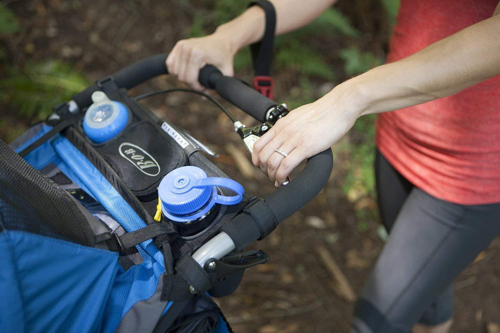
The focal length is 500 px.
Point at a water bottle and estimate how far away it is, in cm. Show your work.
Pixel: (194, 198)
Edge pixels: (161, 203), (243, 190)
Apparent span = √((243 − 161)² + (203 − 190)²) = 83 px
True span ≈ 11.1 cm
Depth = focal length × true span ÷ apparent span = 500 × 11.1 ÷ 83 = 66.9 cm
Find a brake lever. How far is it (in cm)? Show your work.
Pixel: (260, 129)
Edge pixels: (245, 146), (284, 104)
Apparent span = √((284 − 245)² + (146 − 104)²) = 57 px
True span ≈ 8.9 cm
Depth = focal length × true span ÷ apparent span = 500 × 8.9 ÷ 57 = 78.1 cm
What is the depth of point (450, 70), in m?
0.661
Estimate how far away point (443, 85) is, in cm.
67.8
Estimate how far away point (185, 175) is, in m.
0.674
